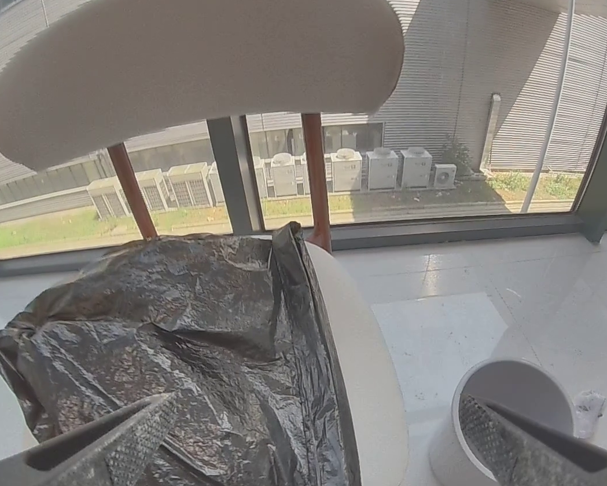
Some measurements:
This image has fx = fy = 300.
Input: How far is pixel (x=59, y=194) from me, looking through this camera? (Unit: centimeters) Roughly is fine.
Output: 94
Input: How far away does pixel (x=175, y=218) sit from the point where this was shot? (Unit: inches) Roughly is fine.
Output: 41
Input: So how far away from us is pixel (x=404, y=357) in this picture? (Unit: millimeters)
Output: 733
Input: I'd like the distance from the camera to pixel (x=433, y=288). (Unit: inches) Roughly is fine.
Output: 36
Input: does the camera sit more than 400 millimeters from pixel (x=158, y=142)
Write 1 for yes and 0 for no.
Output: 1
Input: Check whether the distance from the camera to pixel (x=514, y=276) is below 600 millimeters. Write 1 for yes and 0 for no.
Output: 0
